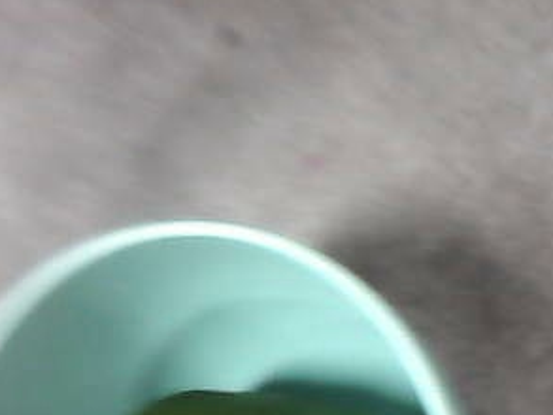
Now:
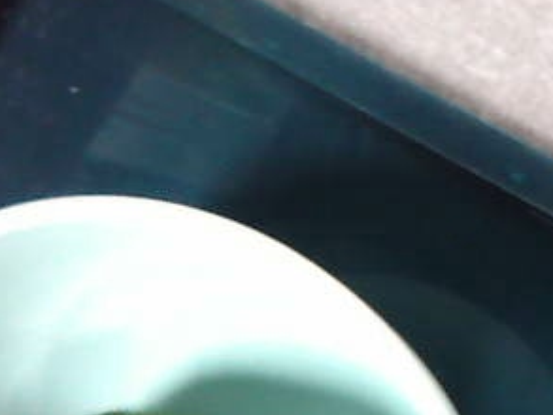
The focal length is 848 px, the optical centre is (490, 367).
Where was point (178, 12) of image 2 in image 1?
out of view
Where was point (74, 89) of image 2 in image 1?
out of view
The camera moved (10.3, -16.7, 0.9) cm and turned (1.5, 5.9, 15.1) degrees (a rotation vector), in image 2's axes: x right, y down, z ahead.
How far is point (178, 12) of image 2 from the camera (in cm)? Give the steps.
In image 1: out of view, so can't triangulate
Depth ≈ 17.5 cm
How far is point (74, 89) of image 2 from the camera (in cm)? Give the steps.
In image 1: out of view, so can't triangulate
Depth ≈ 18.0 cm
